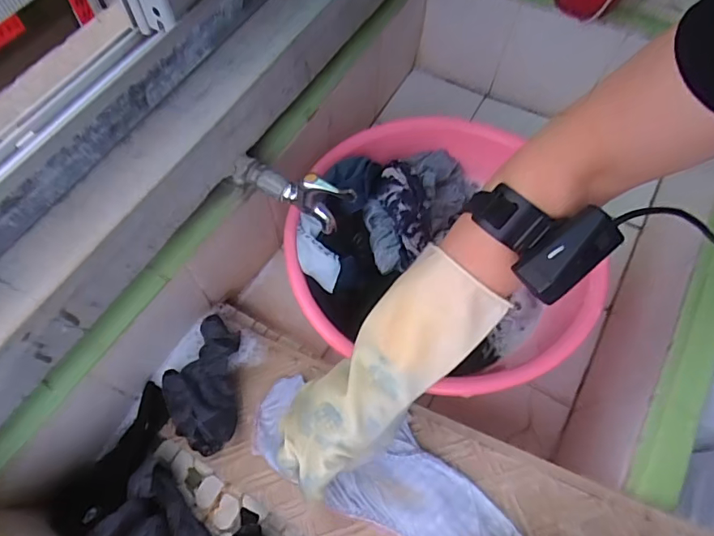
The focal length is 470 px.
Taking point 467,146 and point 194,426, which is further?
point 467,146

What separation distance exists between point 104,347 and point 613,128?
495 mm

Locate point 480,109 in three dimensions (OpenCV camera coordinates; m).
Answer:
(0.236, -0.311, 0.948)

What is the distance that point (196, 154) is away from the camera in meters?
0.465

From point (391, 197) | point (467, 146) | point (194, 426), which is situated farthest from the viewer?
point (467, 146)

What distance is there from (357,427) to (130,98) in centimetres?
36.7

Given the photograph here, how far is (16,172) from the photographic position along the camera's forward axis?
361 millimetres

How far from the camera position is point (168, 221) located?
47.7 cm

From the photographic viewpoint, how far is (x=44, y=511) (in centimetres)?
51.9

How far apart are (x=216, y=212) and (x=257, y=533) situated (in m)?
0.346

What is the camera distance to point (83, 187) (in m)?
0.422

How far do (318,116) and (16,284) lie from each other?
444 millimetres

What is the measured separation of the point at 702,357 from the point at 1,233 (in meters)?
0.665

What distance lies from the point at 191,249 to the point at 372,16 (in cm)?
42.5

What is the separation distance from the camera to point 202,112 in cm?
47.3

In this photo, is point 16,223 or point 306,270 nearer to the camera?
point 16,223

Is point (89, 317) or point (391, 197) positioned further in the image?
point (391, 197)

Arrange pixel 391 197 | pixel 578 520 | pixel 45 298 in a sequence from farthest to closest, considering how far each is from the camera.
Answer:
1. pixel 391 197
2. pixel 578 520
3. pixel 45 298

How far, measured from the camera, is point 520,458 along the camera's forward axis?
1.535 feet

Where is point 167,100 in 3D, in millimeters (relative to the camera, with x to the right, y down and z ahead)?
(-201, -176, 471)

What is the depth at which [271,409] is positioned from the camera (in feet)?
1.806

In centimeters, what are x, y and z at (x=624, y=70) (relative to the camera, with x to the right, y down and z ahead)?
(16.9, -12.7, 32.0)

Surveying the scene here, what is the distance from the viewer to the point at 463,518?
1.453ft
